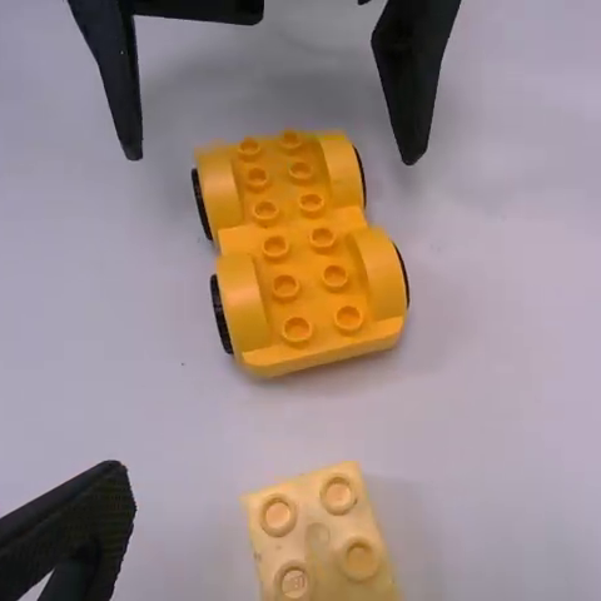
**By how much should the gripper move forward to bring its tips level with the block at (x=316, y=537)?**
Around 1.4 centimetres.

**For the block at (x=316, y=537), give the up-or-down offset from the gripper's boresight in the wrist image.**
Down: 3.2 centimetres.

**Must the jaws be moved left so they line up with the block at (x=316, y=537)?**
Yes.

